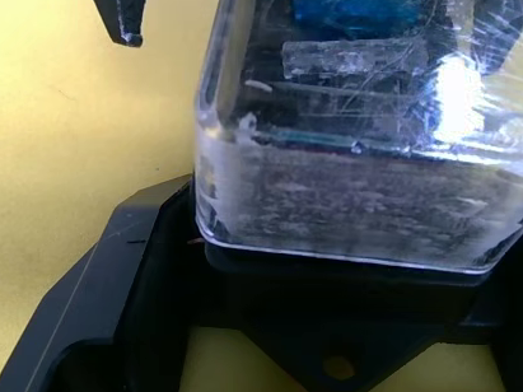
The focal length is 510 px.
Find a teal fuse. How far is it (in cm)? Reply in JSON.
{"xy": [345, 10], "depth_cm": 6.8}
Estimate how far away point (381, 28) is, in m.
0.066
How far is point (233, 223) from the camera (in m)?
0.061
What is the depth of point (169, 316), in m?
0.071
